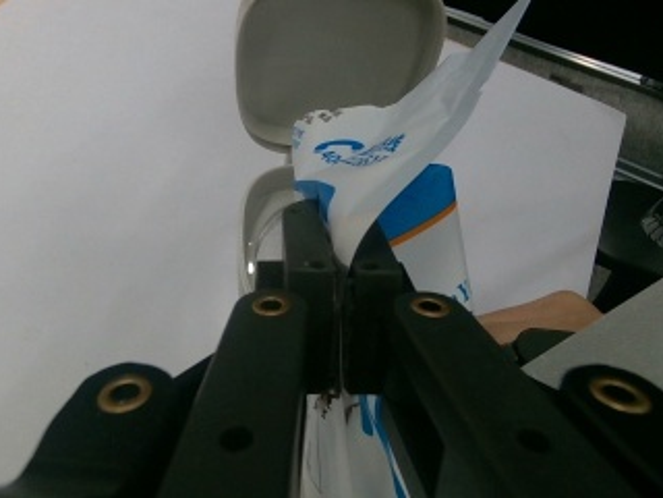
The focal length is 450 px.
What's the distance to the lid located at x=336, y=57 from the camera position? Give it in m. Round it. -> 0.17 m
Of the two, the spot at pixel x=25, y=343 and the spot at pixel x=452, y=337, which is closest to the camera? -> the spot at pixel x=452, y=337
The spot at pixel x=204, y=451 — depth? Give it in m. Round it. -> 0.05 m
